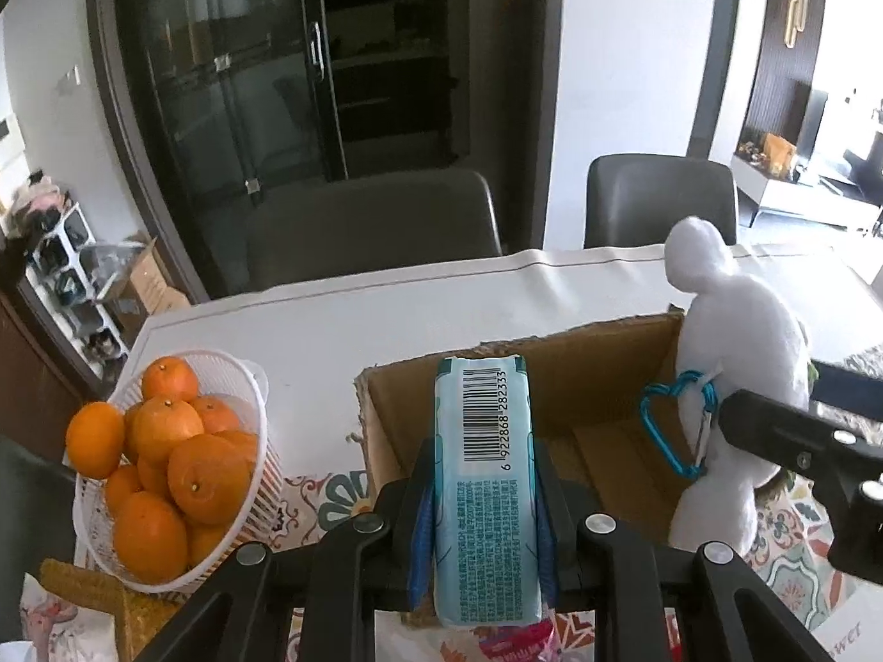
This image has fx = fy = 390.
> In the real world, how wide is the blue cartoon tissue pack at 485,524 in centimetres?
2.4 cm
> How far away from the viewer does the blue cartoon tissue pack at 485,524 sit in centimetres?
8.7 cm
> How far does the brown cardboard box at 588,376 lie from the point of view of this shot in centimetres?
28.8 cm
